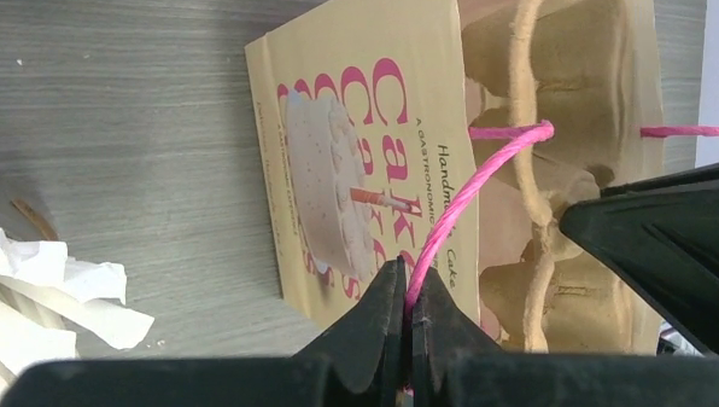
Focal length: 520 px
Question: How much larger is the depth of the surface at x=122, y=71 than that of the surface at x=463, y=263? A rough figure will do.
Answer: about 164 mm

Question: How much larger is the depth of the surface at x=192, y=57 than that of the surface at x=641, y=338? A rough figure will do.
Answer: about 134 mm

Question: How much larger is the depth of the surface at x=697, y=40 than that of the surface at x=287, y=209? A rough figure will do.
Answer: about 307 mm

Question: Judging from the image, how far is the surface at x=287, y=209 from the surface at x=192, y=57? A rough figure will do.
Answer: about 131 mm

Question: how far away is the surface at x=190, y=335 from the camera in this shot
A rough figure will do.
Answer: about 420 mm

